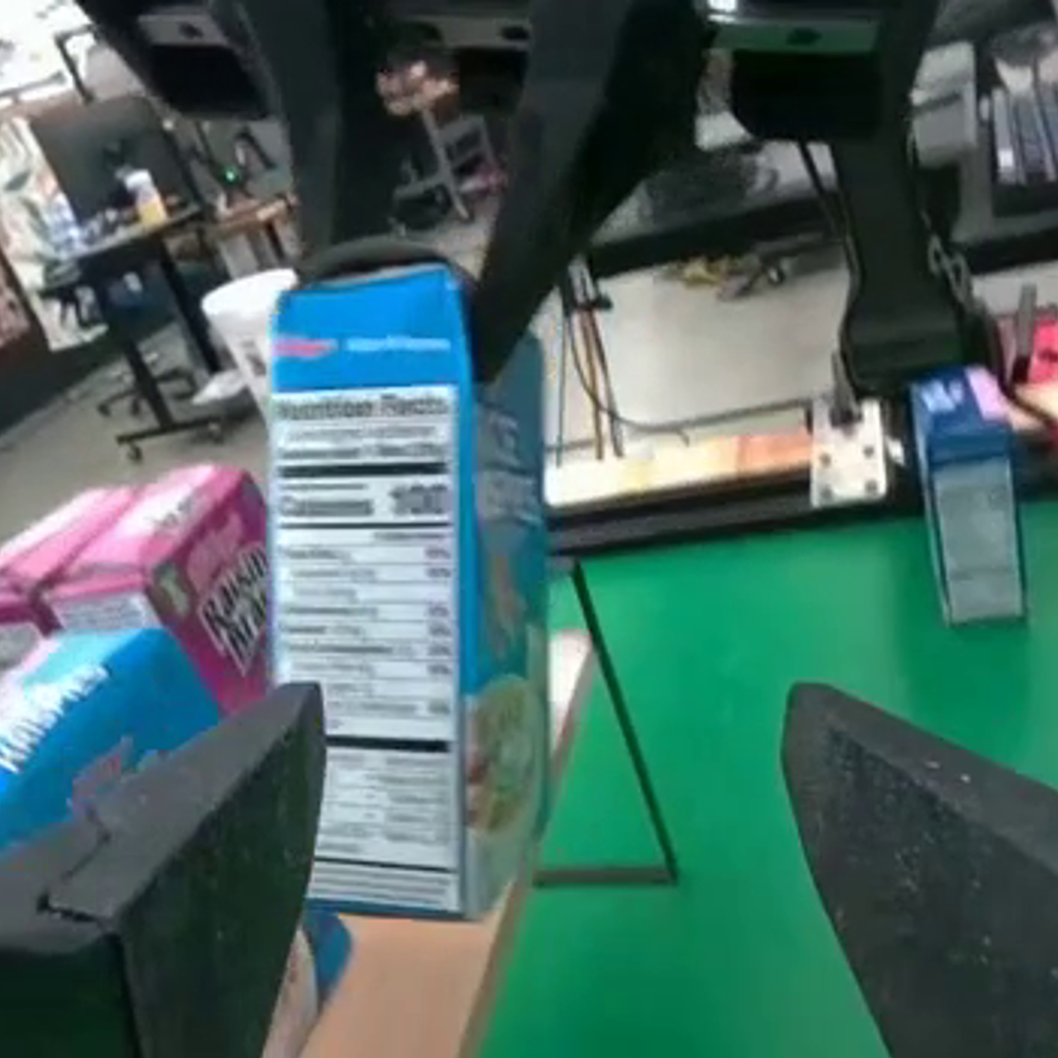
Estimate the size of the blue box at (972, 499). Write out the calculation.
Real size ≈ 14.0 cm
Edges: (956, 370), (987, 619)
Size in the image = sqrt((987 - 956)^2 + (619 - 370)^2) = 251 px
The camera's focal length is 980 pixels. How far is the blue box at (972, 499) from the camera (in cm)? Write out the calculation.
Distance from the camera = focal length * real size / size in the image = 980 * 14.0 / 251 = 54.7 cm
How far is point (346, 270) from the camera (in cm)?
19.6
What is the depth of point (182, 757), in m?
0.084
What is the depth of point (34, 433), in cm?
521.1
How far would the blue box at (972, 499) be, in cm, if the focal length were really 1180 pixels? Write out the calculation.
Distance from the camera = focal length * real size / size in the image = 1180 * 14.0 / 251 = 65.8 cm
